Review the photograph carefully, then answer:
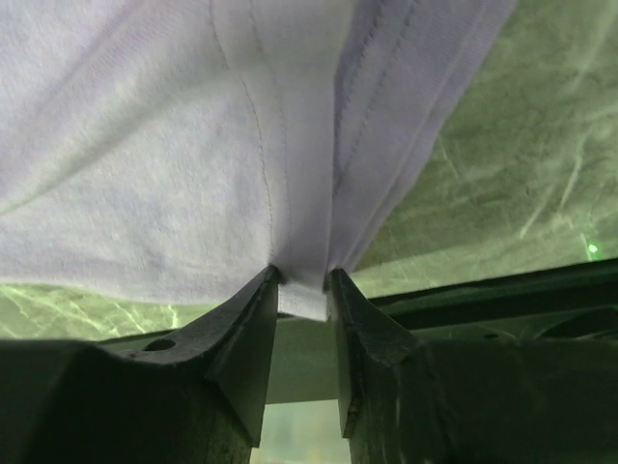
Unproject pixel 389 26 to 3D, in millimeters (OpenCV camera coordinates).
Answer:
(15, -43, 80)

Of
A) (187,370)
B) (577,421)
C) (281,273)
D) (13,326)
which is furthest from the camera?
(13,326)

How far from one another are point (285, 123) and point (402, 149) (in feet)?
0.105

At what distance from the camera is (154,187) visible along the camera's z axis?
0.113 metres

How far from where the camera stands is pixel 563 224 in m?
0.125

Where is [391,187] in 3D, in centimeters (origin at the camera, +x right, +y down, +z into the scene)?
(2.2, -1.3, 11.2)

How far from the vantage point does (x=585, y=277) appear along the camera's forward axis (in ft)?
0.480

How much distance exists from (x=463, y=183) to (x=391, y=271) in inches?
1.97

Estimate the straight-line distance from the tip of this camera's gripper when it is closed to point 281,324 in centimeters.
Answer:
5.1

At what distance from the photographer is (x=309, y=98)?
91 mm

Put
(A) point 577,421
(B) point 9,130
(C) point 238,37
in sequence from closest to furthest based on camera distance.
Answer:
1. (A) point 577,421
2. (C) point 238,37
3. (B) point 9,130

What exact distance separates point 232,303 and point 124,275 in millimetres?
62

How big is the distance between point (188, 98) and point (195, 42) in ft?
0.050

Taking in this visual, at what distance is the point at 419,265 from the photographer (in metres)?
0.147

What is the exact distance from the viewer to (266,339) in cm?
11.7

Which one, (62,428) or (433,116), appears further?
(433,116)

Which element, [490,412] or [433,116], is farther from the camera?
[433,116]

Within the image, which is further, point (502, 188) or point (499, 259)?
point (499, 259)

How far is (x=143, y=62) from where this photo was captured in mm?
83

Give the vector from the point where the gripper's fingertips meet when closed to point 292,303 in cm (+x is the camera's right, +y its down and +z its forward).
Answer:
(-0.4, 1.0, 0.2)

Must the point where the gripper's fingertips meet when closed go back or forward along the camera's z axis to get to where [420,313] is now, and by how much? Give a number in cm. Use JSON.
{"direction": "forward", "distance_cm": 2.2}

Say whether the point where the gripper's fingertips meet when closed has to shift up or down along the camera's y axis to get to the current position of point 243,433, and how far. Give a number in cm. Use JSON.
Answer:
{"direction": "down", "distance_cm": 2.8}

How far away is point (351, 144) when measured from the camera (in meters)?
0.101

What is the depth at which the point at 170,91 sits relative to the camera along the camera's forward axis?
89 millimetres

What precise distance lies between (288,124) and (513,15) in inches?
2.14

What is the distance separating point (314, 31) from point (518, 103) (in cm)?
5.4

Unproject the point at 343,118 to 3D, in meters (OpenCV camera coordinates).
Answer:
(0.007, -0.028, 0.096)
